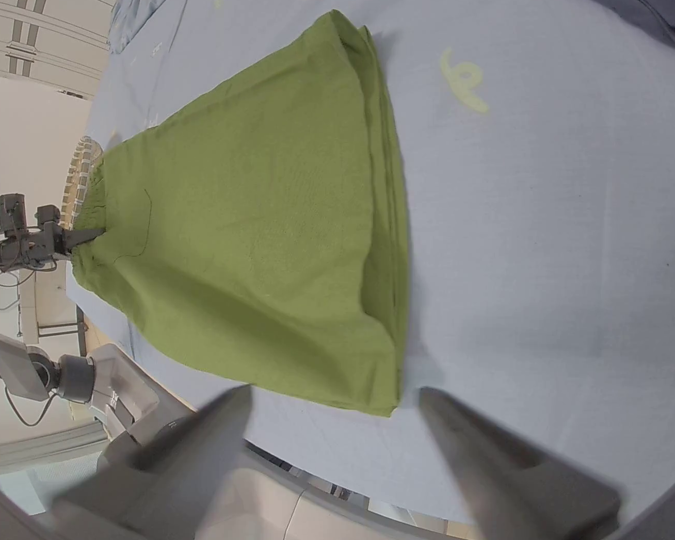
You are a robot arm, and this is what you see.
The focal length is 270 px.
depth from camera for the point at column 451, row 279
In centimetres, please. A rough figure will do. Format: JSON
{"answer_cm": 14}

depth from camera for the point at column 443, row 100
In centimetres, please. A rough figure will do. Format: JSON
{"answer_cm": 14}

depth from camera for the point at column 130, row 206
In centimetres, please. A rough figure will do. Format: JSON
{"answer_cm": 31}

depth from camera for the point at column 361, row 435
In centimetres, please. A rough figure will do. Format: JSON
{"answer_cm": 16}

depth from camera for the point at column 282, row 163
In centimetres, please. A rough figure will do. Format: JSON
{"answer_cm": 18}

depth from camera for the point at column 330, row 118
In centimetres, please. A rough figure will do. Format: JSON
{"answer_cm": 16}

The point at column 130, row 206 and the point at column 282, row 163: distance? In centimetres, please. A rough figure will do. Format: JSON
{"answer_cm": 28}

